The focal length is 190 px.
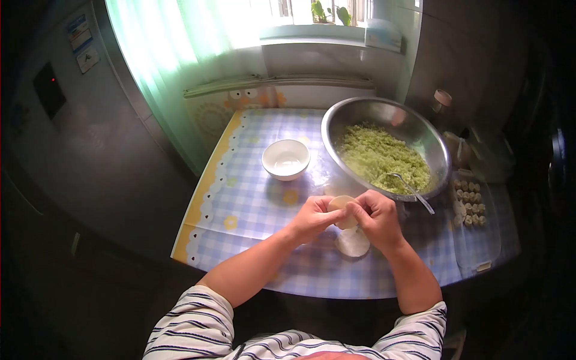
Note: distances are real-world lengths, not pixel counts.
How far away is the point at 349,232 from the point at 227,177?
13.21 inches

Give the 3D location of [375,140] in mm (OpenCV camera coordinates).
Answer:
(266, -100, 483)

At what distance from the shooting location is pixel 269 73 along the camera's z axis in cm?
60.6

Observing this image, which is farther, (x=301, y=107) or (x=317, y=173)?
(x=301, y=107)

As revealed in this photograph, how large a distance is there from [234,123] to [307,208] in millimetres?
446

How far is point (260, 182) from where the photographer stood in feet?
1.51

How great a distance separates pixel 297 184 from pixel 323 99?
0.34 metres

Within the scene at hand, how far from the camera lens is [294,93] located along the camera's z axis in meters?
0.60

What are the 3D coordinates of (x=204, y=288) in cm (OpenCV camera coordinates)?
(-13.7, 19.7, 25.3)

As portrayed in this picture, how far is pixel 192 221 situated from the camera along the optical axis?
0.41 m

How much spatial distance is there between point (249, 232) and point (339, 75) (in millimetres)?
566

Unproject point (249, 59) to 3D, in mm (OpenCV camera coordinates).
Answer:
(-126, -422, 575)

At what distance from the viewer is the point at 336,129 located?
473 mm

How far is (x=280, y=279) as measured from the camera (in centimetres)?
32.1

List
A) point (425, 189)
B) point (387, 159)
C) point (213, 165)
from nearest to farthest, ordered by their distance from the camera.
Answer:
point (425, 189), point (387, 159), point (213, 165)

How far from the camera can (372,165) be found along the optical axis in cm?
43.5

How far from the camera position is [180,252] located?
1.188ft

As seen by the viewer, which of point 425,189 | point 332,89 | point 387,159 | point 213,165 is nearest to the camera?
point 425,189

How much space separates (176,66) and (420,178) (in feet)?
3.21

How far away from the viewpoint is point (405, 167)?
41.4 centimetres

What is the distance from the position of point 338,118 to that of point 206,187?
0.40m

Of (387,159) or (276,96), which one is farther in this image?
(276,96)
